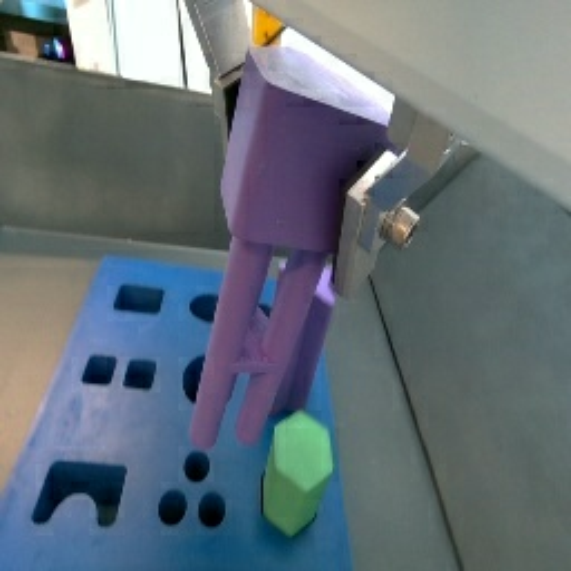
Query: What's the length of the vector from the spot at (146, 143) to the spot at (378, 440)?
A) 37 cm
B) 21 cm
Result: A
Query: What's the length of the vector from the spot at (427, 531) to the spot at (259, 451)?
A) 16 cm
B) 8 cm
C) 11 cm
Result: A
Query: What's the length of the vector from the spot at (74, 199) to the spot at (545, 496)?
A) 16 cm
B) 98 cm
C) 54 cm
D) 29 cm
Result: C
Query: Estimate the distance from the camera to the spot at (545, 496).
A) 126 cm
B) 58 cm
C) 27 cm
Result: C
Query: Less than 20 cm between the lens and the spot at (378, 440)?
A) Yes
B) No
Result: B
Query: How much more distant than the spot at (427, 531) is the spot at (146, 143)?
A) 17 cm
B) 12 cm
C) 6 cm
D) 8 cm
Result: B
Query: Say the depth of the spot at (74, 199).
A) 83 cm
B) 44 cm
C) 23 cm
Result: B
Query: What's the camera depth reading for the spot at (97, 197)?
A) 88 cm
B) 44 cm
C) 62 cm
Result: B
